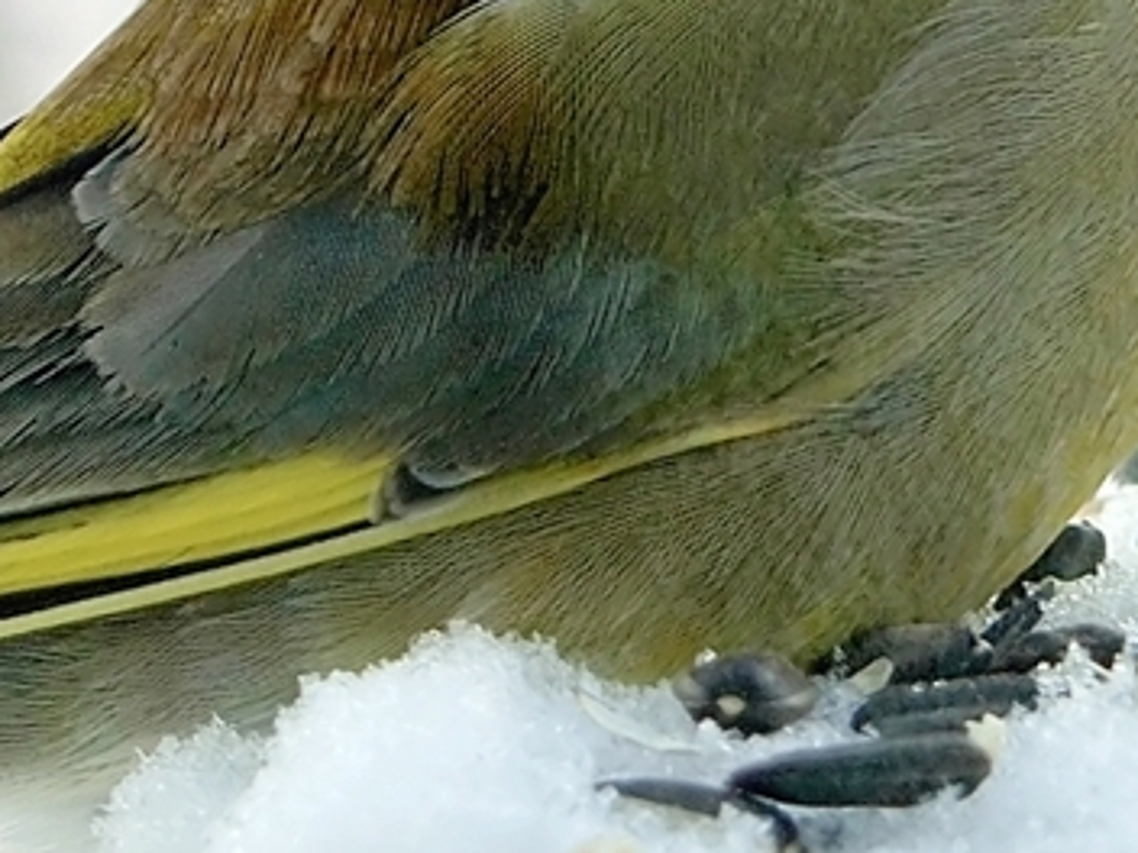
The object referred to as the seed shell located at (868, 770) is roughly 0.012 m long.
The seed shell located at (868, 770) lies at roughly 0.203 m from the camera.
